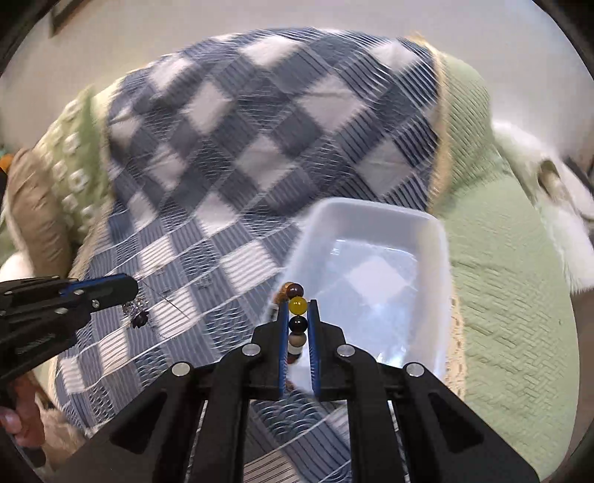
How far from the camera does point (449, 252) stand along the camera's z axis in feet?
0.964

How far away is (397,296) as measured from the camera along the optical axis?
12.23 inches

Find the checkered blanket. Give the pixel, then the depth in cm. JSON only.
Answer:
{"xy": [259, 122], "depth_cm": 31.7}

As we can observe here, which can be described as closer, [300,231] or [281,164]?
[281,164]

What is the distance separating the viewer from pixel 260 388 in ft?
0.212

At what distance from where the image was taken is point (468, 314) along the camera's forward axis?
23.0 centimetres

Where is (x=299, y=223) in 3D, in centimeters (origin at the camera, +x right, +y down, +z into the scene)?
(0.9, -4.2, 40.8)

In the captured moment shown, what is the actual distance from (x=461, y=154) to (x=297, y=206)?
0.306m

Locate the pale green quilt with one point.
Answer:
(512, 315)

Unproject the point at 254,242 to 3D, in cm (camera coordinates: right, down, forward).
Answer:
(-7.0, -0.9, 39.3)

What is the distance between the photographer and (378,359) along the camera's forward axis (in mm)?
256

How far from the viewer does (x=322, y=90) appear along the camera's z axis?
0.278 metres

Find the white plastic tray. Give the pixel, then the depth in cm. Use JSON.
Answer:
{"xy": [371, 211], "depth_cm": 34.1}

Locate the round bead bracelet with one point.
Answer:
[297, 315]

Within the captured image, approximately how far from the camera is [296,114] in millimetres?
305

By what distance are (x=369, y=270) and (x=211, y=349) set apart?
0.865 ft

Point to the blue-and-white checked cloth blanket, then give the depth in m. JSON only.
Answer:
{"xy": [259, 148], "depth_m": 0.344}

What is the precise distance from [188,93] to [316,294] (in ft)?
1.300

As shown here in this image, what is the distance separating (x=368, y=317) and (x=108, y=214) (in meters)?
0.578

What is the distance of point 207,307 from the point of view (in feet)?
1.057

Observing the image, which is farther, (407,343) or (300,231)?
(300,231)

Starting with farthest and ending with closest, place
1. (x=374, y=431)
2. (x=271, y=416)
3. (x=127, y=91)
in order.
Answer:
1. (x=127, y=91)
2. (x=271, y=416)
3. (x=374, y=431)
